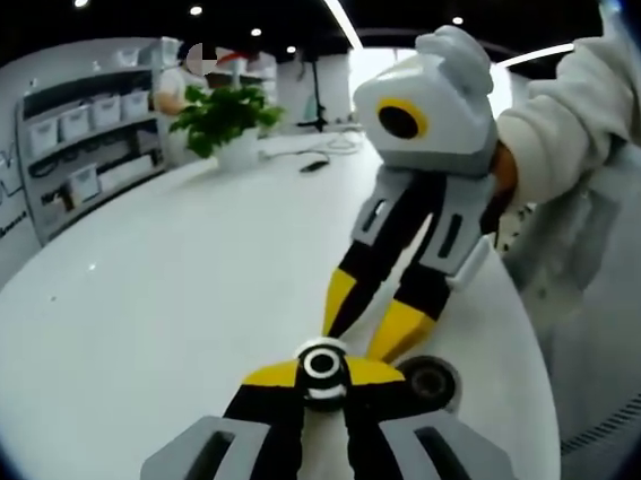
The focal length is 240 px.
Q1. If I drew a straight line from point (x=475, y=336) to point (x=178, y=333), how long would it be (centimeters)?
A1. ~23.7 cm.

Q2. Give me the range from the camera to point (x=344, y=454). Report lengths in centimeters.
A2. ~8.7 cm.

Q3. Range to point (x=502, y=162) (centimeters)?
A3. ~12.5 cm.

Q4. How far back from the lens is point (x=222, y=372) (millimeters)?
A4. ~136 mm.

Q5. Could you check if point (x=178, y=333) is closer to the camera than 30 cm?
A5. Yes.

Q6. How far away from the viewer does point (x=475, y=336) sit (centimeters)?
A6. ~14.2 cm.

